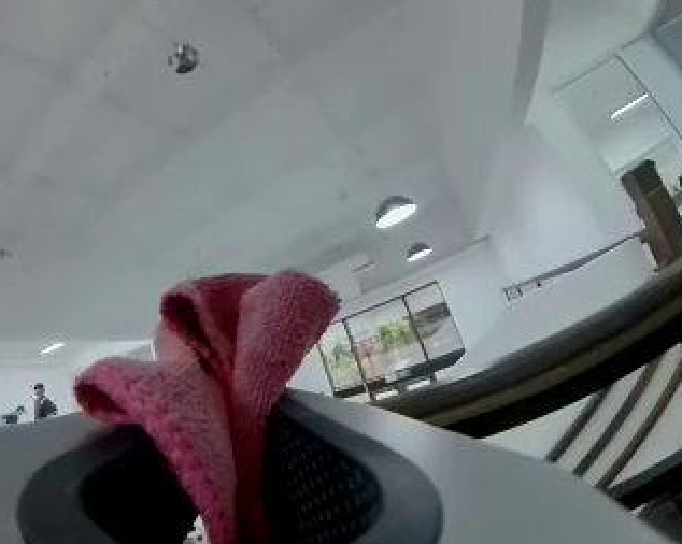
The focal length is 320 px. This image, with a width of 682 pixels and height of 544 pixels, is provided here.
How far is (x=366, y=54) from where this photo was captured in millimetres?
2737

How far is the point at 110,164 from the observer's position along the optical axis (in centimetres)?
255.5

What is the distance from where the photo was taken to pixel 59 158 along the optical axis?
213.8 centimetres

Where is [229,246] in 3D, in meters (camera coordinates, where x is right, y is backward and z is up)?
(-1.859, -5.216, 0.419)

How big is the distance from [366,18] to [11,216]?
427.6cm

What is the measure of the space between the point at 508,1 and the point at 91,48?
8.348 ft

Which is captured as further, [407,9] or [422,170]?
[422,170]

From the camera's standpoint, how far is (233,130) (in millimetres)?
2926

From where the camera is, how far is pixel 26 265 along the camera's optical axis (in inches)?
111.01

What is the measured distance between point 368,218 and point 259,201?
2.31m

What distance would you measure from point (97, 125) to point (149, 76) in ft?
2.29

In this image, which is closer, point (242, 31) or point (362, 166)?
point (242, 31)

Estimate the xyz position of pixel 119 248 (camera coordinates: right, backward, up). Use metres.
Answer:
(-3.149, -3.930, 0.281)

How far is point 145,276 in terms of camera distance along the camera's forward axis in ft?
15.16

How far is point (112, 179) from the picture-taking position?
9.053 feet

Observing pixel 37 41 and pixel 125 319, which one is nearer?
pixel 37 41

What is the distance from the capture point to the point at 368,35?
2531 mm
